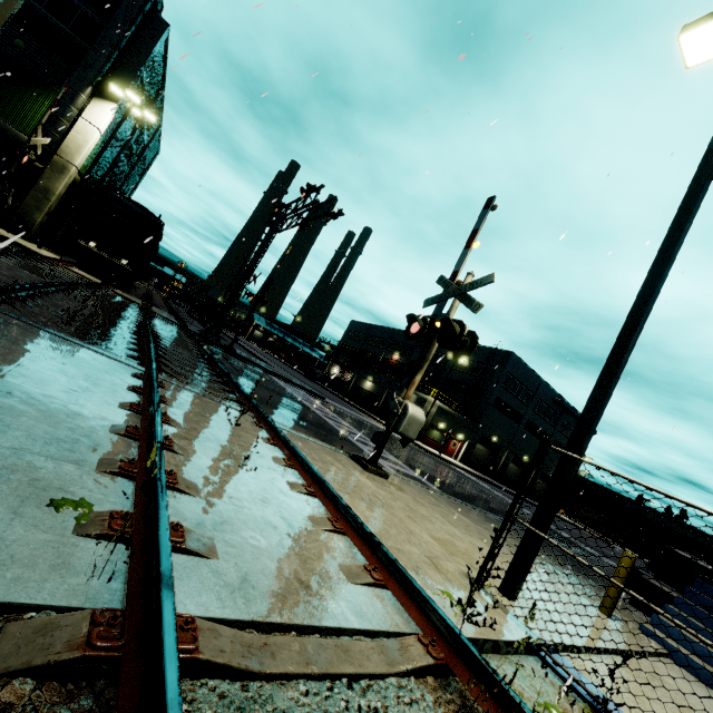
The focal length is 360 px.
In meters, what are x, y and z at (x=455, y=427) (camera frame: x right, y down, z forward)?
(11.36, 8.15, 41.06)

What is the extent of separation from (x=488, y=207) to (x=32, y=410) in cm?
976

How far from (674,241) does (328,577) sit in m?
6.20

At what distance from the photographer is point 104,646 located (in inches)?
53.5

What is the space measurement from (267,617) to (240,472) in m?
2.03

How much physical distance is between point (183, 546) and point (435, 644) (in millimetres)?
1852

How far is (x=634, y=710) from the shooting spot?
365cm

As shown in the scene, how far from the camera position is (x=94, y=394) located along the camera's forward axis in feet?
12.7

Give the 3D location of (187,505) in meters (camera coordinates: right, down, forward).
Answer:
(-1.30, 1.15, 2.75)

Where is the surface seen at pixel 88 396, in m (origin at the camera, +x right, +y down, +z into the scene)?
(-2.83, 0.42, 3.76)

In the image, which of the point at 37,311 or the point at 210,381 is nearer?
the point at 37,311

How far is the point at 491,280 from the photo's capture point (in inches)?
304

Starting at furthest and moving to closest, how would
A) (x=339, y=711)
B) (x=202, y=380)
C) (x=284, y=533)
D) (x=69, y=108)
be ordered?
(x=69, y=108), (x=202, y=380), (x=284, y=533), (x=339, y=711)

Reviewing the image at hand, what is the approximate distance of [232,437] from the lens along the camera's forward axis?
502cm

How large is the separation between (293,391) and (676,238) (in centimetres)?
1783

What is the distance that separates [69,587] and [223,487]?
5.82 feet

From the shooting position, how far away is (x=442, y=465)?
2714cm

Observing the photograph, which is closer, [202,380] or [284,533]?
[284,533]

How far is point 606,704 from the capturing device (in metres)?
2.62

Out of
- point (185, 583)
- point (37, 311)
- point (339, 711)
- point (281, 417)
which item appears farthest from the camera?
point (281, 417)

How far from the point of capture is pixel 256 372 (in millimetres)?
19766

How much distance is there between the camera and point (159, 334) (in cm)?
1231

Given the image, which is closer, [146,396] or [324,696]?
[324,696]
